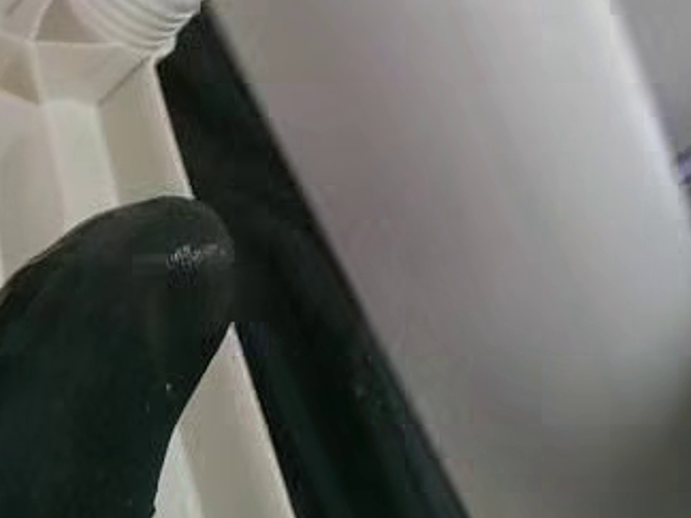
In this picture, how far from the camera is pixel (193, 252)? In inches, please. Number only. 3.6
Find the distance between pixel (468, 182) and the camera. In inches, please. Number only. 2.9
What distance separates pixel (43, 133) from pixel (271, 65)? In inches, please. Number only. 7.7
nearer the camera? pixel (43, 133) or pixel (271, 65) pixel (271, 65)
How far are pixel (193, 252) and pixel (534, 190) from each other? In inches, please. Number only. 1.4
